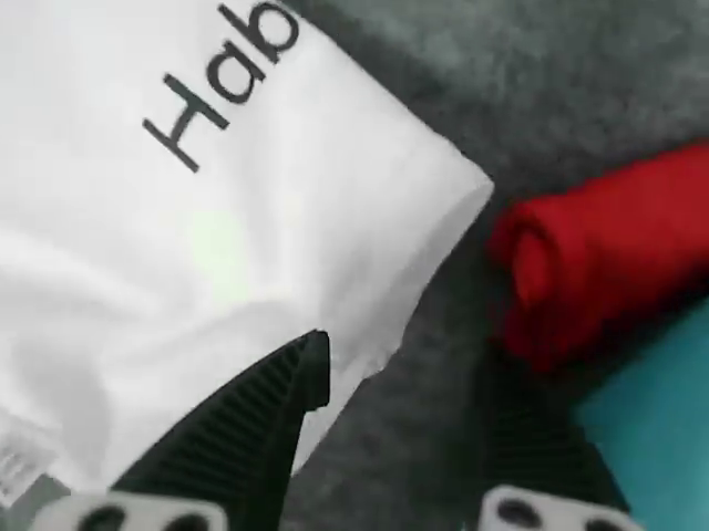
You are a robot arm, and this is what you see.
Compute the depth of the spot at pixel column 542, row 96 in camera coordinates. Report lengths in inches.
6.4 inches
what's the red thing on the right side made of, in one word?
fabric
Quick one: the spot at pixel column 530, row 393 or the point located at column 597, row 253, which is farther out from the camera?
the point located at column 597, row 253
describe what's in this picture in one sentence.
a gripper with two black ridged fingers is over a dark grey surface, with a white cloth item with black lettering on the left, and a rolled red cloth and something teal on the right.
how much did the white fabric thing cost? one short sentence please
i can't tell its price from the photo.
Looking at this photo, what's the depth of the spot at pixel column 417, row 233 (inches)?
5.5 inches
